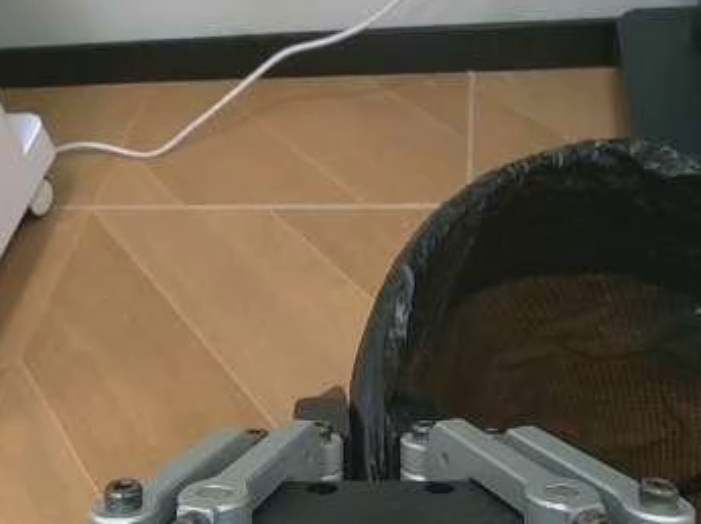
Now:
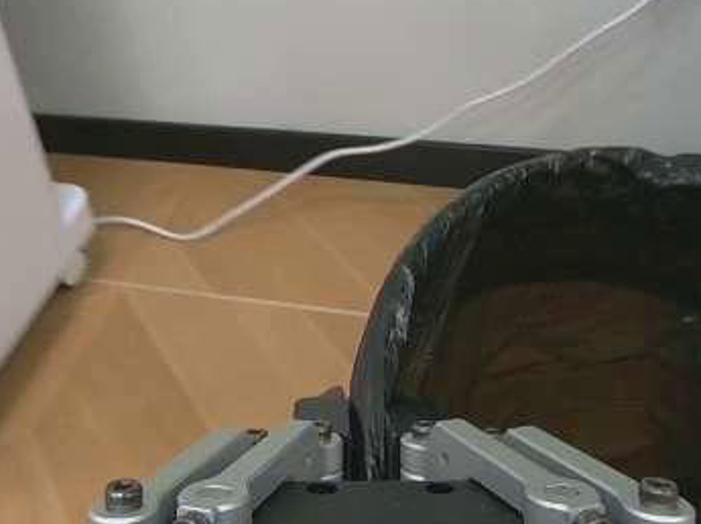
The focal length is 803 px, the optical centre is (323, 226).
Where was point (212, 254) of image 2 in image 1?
[177, 168]
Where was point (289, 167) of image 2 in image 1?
[244, 73]
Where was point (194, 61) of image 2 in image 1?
out of view
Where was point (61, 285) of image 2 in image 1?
[31, 215]
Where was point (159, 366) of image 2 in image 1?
[138, 281]
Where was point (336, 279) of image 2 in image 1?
[303, 176]
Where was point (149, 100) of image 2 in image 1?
[93, 21]
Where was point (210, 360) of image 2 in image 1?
[188, 268]
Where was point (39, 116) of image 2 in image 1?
out of view
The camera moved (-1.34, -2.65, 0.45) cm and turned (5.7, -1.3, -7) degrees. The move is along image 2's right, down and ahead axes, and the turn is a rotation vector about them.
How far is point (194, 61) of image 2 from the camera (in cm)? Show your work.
Same point in image 1: out of view, so can't triangulate
Estimated depth ≈ 96.3 cm
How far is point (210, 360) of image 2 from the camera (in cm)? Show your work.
Same point in image 1: (188, 268)
Lens distortion: small
Corrected for the turn = (188, 268) rotated by (-5.7, 1.3, 7) degrees = (196, 332)
Parallax in y = 332 − 360 = -28 px
Pixels from centre = 332 − 226 = 106 px
Depth = (focal length × move down − pixels from centre × move ahead) / parallax = (803 × (-2.65) − 106 × 0.45) / (-28) = (-2127.95 − 47.7) / (-28) = -2175.65 / (-28) = 77.7 cm
